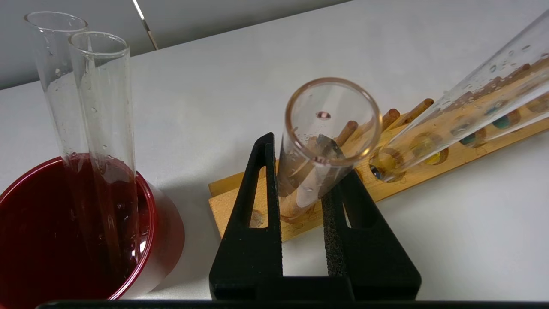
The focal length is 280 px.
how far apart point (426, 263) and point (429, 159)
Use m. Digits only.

0.11

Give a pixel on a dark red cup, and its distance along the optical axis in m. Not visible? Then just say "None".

(78, 241), 0.17m

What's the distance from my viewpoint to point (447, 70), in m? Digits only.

0.29

